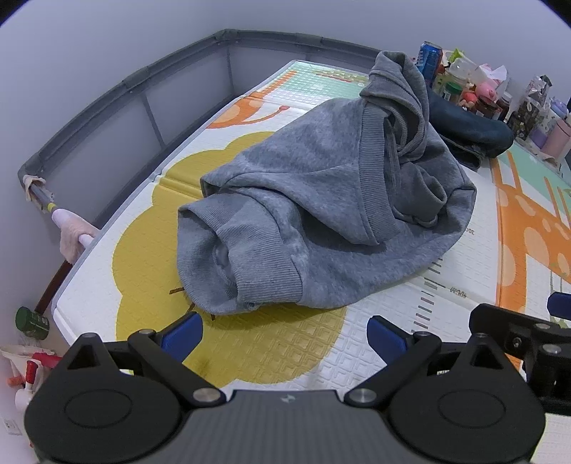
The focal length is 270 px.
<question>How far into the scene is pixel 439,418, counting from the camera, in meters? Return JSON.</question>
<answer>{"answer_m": 0.045}</answer>
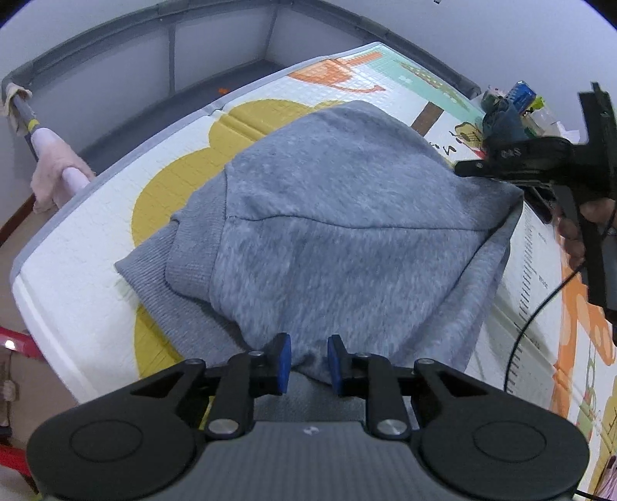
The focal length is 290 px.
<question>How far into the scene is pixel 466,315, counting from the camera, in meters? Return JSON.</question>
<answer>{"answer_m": 0.184}</answer>
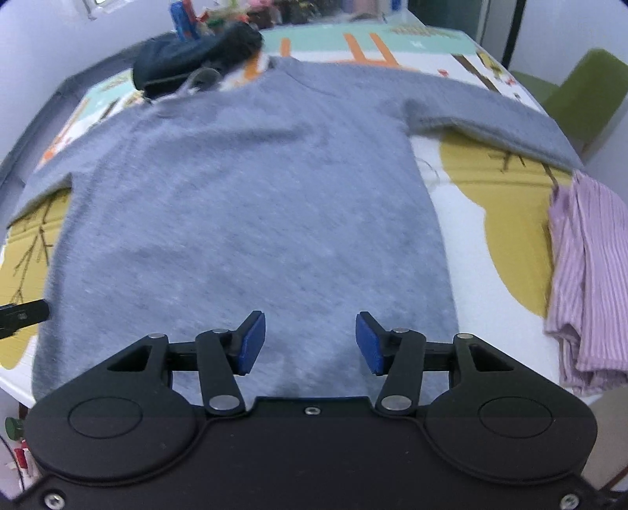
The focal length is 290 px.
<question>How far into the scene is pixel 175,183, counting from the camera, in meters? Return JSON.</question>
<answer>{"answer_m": 0.353}</answer>
